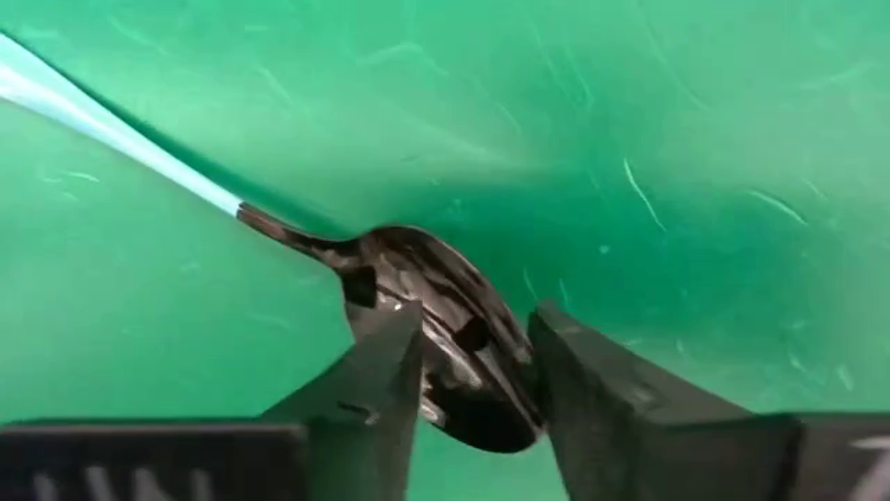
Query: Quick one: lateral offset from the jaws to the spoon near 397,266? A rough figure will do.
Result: Roughly 0.02 metres left for the spoon near 397,266.
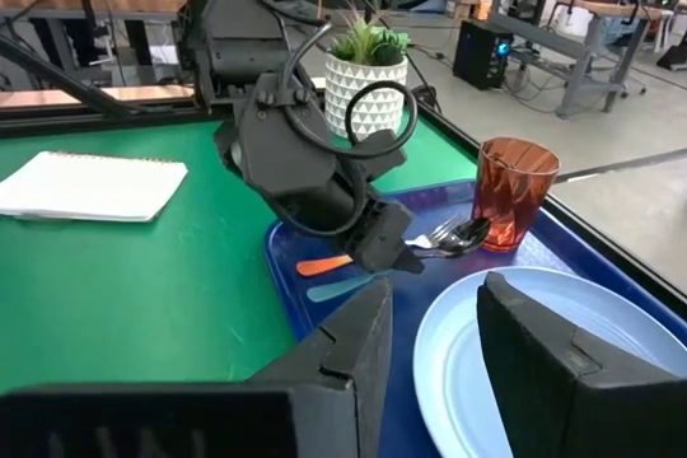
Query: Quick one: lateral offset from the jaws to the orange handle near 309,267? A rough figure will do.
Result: Roughly 0.11 metres left for the orange handle near 309,267.
